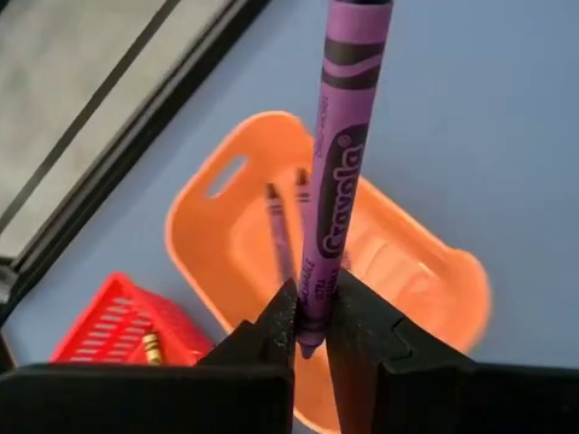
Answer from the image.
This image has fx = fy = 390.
Input: What's the distance from my viewpoint to point column 544, row 295?
A: 21 cm
B: 40 cm
Output: A
Input: How far into the scene is the purple crayon located at column 333, row 181, counting from the camera?
A: 14 cm
B: 7 cm
Output: B
Input: Checking: how far is point column 230, row 415 from point column 158, row 68?
A: 166 cm
B: 112 cm
C: 245 cm
D: 363 cm
Output: A
Input: How far is point column 421, row 194 from me, looking through this camera?
A: 14 cm
B: 24 cm
Output: B
Input: Estimate depth: point column 56, row 341.
A: 31 cm
B: 20 cm
Output: A
Input: What's the camera depth reading for point column 139, row 35?
A: 621 cm
B: 313 cm
C: 79 cm
D: 157 cm
Output: D
Input: Give the depth of point column 497, row 335 relative to the camera.
A: 218 cm
B: 100 cm
C: 21 cm
D: 46 cm
Output: C
